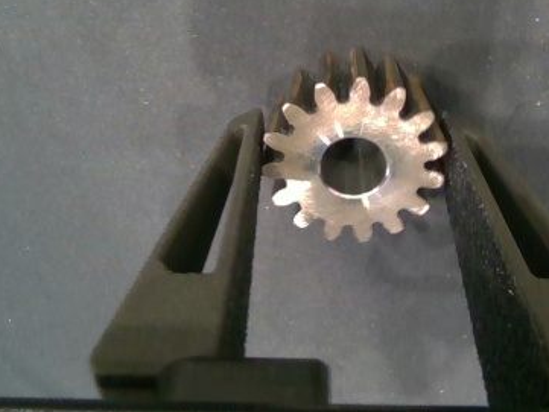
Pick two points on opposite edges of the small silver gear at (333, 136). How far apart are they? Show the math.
Physical size ≈ 4.1 cm
Edge pixels: (280, 108), (431, 188)
Size in the image = √((431 - 280)² + (188 - 108)²) = 171 px
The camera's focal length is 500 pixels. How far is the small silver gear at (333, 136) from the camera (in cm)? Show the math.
Distance = focal length · physical size / size in the image = 500 · 4.1 / 171 = 12.0 cm
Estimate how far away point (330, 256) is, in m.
0.16
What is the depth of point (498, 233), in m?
0.08
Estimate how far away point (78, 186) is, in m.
0.15
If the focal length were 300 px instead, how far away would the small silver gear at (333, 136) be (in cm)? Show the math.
Distance = focal length · physical size / size in the image = 300 · 4.1 / 171 = 7.2 cm
